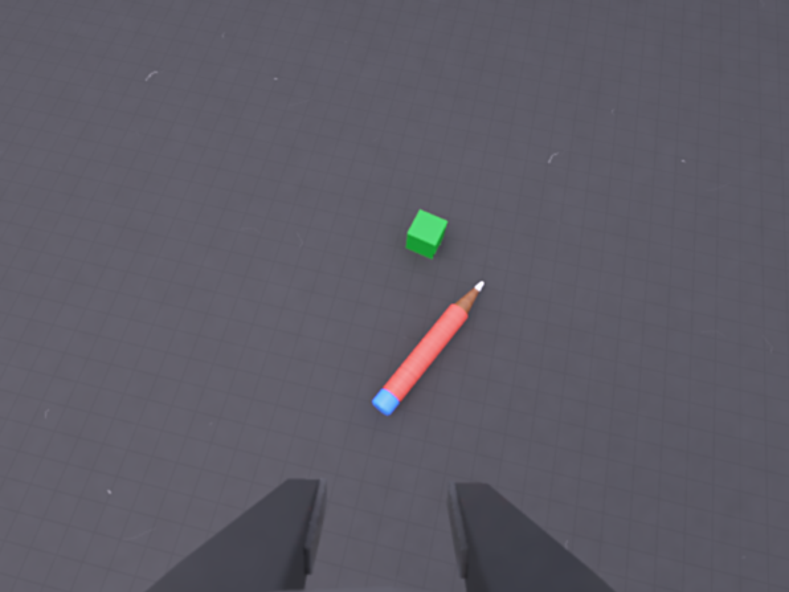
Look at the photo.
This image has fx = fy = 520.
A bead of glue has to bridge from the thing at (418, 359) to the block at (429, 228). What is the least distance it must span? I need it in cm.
4
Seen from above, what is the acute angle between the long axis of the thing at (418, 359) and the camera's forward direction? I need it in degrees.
33
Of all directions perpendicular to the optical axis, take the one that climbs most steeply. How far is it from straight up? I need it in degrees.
67
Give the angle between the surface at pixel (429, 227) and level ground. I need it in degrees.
0
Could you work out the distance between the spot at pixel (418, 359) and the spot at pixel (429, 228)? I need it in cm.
10
